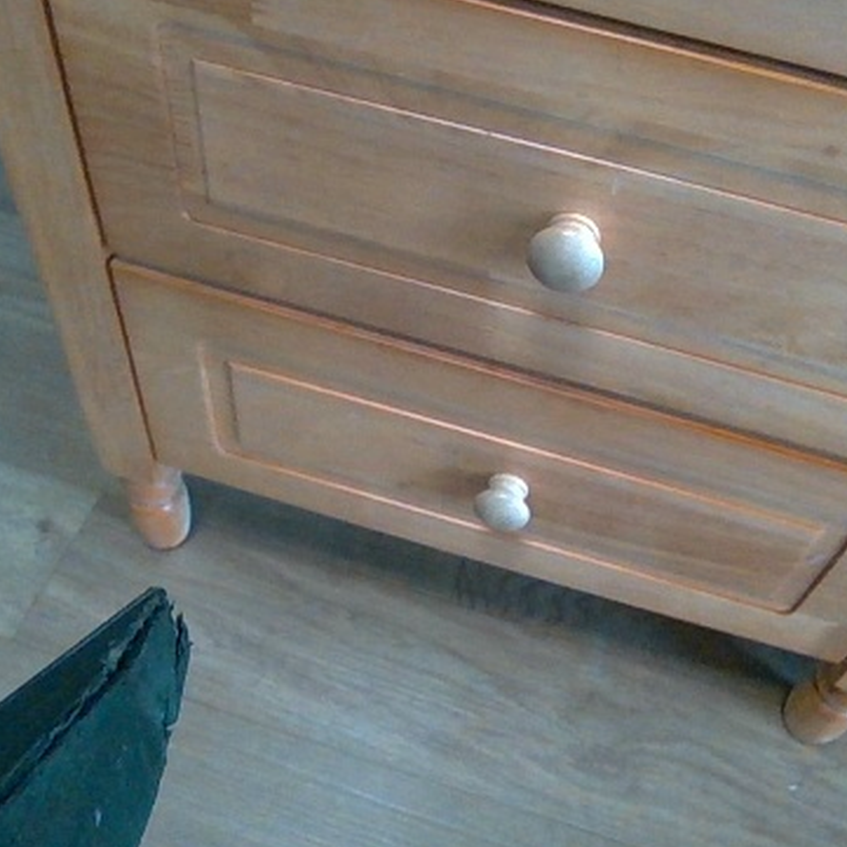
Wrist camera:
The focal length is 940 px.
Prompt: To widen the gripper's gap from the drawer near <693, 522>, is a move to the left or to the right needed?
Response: left

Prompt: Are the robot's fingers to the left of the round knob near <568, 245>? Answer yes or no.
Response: yes

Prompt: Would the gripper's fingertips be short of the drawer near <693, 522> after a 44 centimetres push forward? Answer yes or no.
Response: no

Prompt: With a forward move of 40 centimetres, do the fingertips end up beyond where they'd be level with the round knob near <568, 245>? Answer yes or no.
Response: yes

